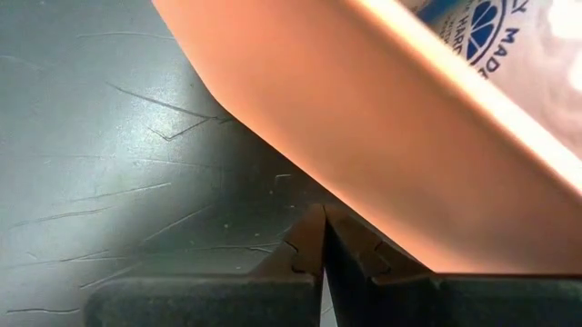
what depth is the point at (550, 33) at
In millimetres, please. around 56 millimetres
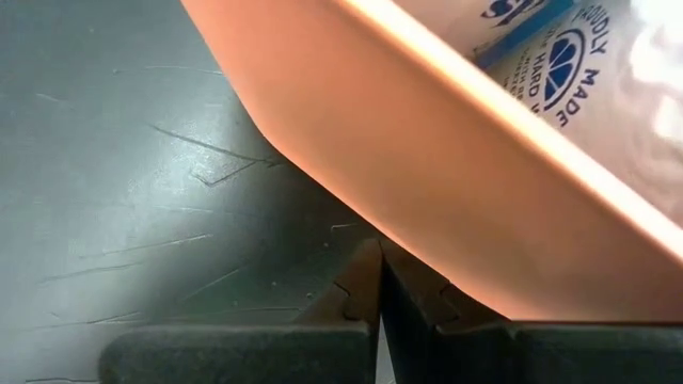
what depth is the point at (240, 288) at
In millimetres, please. around 140 millimetres
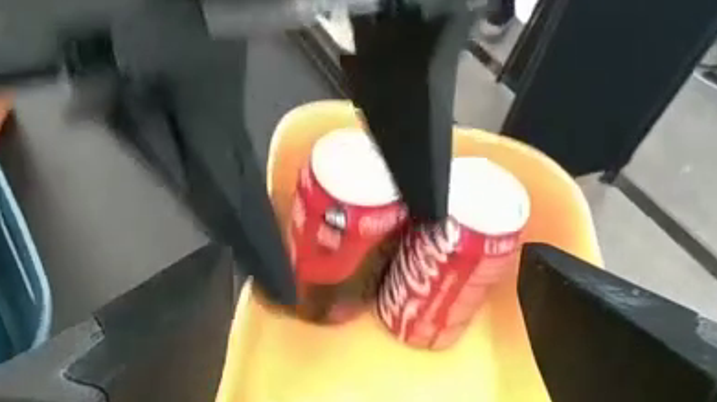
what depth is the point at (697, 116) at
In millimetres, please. around 2140 millimetres
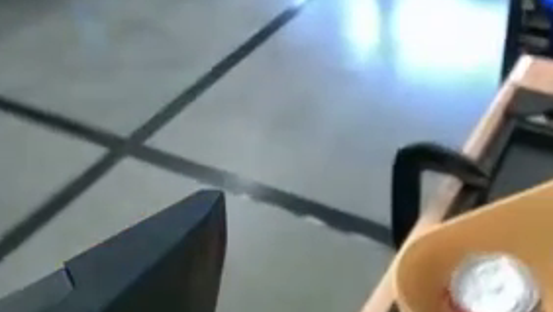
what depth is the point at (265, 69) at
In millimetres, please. around 2352 millimetres
